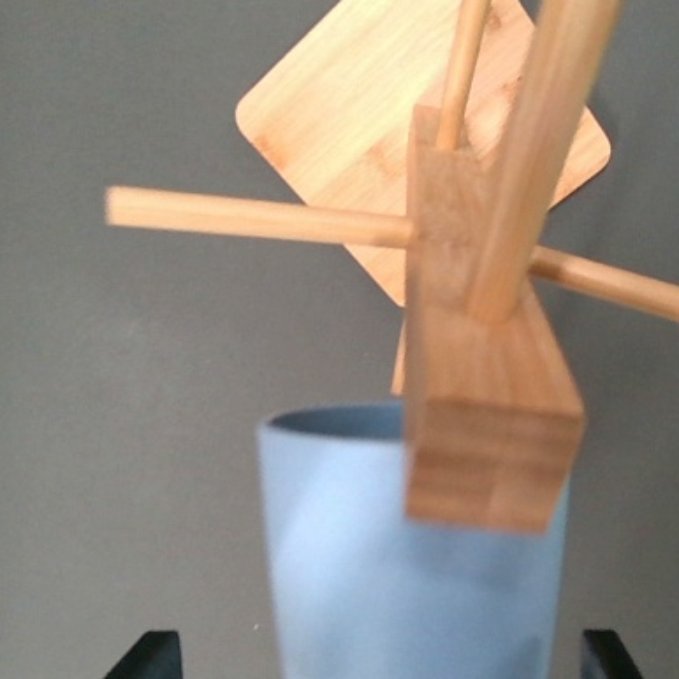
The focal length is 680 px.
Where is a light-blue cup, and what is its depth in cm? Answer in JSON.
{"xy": [414, 627], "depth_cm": 14.8}
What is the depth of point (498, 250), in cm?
11.7
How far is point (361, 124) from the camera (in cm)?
38.5
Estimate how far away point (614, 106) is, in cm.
38.8
